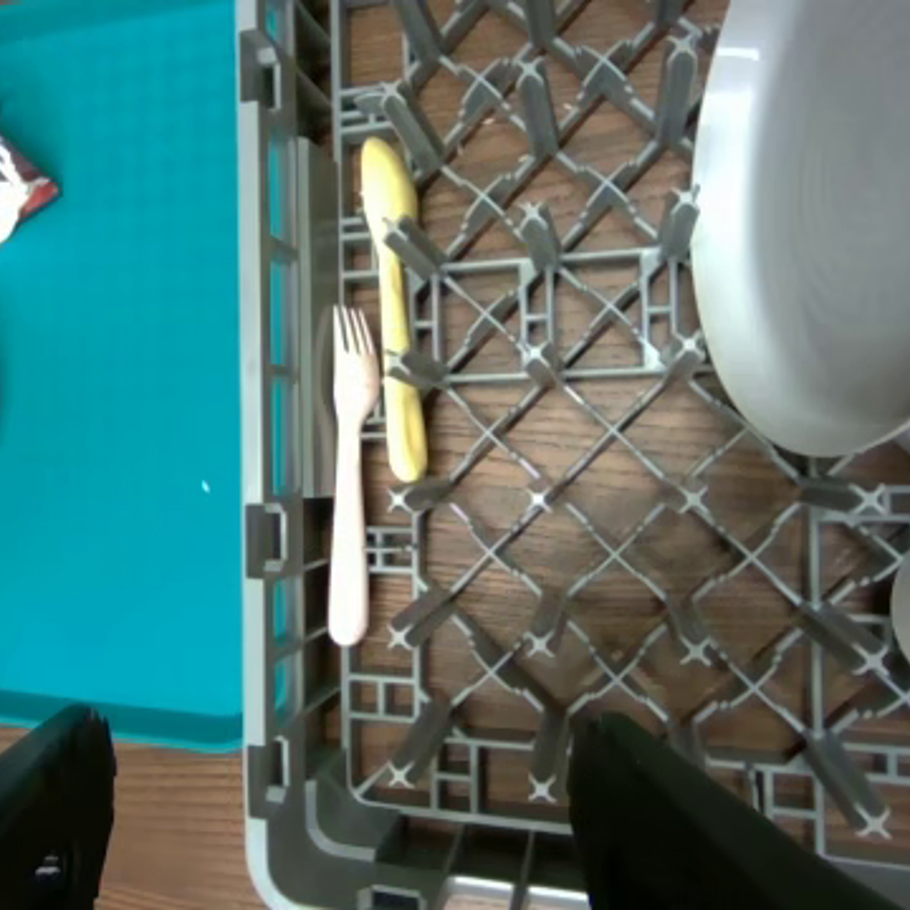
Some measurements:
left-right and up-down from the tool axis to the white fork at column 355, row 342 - 0.01m to the right, 0.04m down.
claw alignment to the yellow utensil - 0.02m to the right, 0.03m up.
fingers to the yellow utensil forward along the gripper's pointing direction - 0.31m.
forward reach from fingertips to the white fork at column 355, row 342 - 0.29m.
